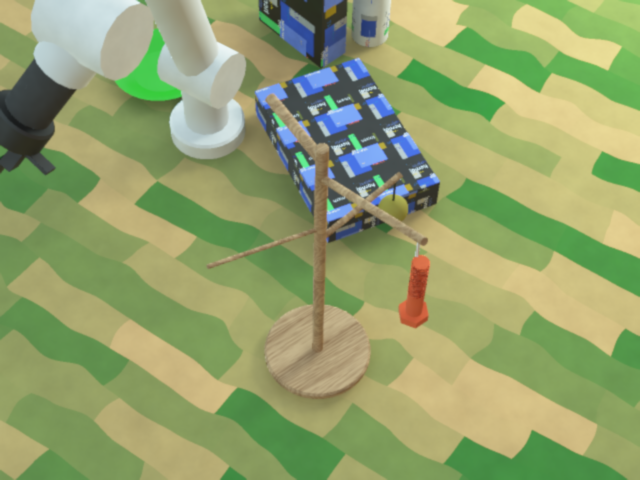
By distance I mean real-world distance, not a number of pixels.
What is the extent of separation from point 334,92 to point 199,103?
0.234 m

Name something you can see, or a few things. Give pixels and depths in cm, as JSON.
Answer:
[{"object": "ball", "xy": [394, 206], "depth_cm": 146.9}, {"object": "bolt", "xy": [415, 303], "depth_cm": 125.5}]

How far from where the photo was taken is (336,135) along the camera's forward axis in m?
1.823

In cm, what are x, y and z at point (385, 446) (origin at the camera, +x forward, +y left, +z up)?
(157.0, -9.1, -28.6)

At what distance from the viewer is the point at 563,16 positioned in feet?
6.806

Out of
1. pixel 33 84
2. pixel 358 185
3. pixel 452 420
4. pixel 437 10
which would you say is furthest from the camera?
pixel 437 10

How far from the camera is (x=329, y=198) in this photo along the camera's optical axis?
174.9cm

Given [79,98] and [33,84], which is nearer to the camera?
[33,84]

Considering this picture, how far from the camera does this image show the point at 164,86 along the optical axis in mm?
1954

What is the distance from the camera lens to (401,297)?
171.3cm

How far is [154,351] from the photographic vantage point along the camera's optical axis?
165.3 centimetres

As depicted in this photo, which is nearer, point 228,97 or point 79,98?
point 228,97

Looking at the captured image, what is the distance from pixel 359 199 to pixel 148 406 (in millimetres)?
526

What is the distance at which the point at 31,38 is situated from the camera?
2.023 meters

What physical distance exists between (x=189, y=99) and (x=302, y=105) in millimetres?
191

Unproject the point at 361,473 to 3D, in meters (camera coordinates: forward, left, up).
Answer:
(1.546, -0.057, -0.319)

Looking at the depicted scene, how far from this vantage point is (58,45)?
4.218 feet

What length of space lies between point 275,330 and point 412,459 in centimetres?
27.6
